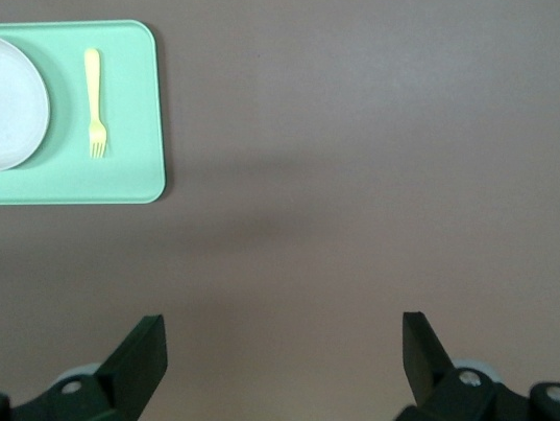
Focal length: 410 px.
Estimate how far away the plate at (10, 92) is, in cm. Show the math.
Real size ≈ 18.0 cm
Opposite edges: (11, 44), (11, 167)
Apparent size = 167 - 44 = 123 px
Depth = focal length · real size / apparent size = 410 · 18.0 / 123 = 60.0 cm
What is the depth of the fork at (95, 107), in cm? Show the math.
Real size ≈ 15.8 cm
Opposite edges: (92, 48), (99, 156)
Apparent size = √((99 - 92)² + (156 - 48)²) = 108 px
Depth = focal length · real size / apparent size = 410 · 15.8 / 108 = 60.0 cm
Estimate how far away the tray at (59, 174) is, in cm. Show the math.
Real size ≈ 26.8 cm
Opposite edges: (68, 21), (70, 202)
Apparent size = √((70 - 68)² + (202 - 21)²) = 181 px
Depth = focal length · real size / apparent size = 410 · 26.8 / 181 = 60.7 cm
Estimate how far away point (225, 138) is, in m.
0.600
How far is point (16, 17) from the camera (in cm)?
58.3
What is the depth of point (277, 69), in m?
0.581
